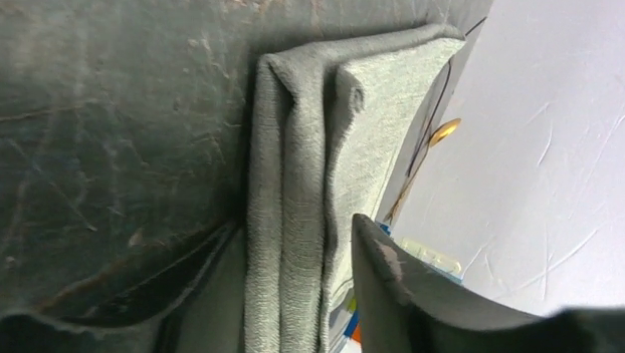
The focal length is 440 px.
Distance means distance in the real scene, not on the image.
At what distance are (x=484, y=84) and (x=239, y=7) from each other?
2.195 feet

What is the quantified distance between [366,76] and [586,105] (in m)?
0.625

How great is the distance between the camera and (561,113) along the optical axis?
0.659m

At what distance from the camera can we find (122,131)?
84 mm

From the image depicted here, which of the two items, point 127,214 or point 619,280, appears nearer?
point 127,214

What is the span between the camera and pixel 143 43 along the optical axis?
80mm

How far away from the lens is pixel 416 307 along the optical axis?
7.5 centimetres

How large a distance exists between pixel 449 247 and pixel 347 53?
621mm

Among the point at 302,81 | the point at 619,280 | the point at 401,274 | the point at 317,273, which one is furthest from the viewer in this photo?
the point at 619,280

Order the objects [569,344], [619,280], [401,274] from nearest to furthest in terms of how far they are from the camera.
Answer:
[569,344] → [401,274] → [619,280]

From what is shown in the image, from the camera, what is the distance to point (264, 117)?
0.120m

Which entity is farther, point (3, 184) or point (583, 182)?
point (583, 182)

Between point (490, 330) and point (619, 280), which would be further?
point (619, 280)

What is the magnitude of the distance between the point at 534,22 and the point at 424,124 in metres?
0.316

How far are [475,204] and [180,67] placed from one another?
26.57 inches

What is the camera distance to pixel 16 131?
0.211ft

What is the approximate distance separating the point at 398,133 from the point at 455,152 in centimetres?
47.2

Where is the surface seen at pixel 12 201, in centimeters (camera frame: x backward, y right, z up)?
(-6.8, -4.8, -0.4)

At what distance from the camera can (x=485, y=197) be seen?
69.3 cm

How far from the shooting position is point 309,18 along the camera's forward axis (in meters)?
0.136

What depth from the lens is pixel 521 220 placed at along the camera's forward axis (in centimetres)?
67.6

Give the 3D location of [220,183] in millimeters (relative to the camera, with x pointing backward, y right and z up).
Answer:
(-128, -27, -2)

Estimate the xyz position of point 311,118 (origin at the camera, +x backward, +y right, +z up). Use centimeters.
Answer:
(-12.1, 0.0, 1.6)
